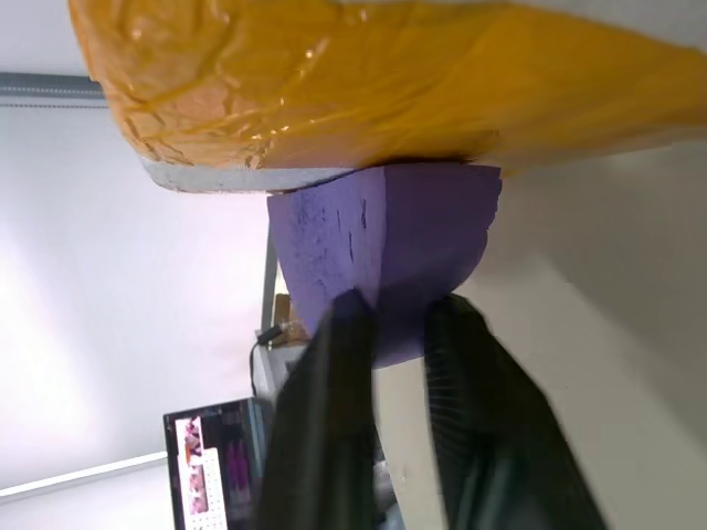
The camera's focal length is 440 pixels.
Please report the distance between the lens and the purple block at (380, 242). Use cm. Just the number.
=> 7.5
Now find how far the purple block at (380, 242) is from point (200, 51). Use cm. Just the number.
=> 3.9
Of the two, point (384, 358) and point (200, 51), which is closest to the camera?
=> point (200, 51)
